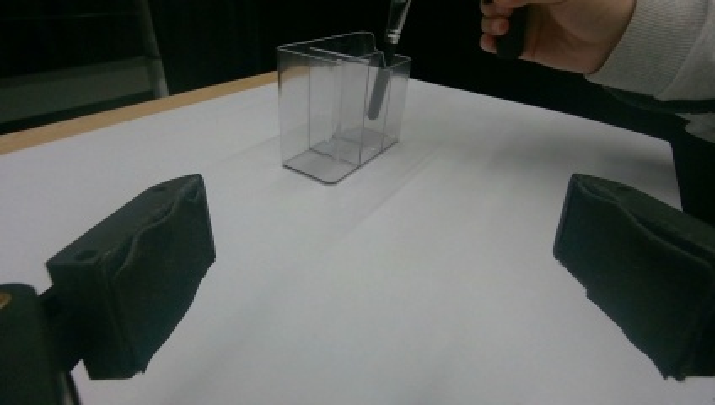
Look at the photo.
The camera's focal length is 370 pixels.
Is the distance from the camera to the surface at (262, 49) greater than the distance to the surface at (585, 373)? Reply YES or NO.
=> YES.
Is the distance from the camera to the surface at (429, 98) greater than the distance to the surface at (257, 188)? Reply YES or NO.
=> YES.
Is the distance from the camera to the surface at (73, 206) greater than the distance to the surface at (21, 81)? Reply YES or NO.
=> NO.
I'm checking: the surface at (201, 19) further than 400cm from the camera? Reply YES or NO.
=> NO.
What distance separates the surface at (585, 373) from the surface at (257, 188)? No need to be exact. Tell me briefly.
=> I'd say 25cm.
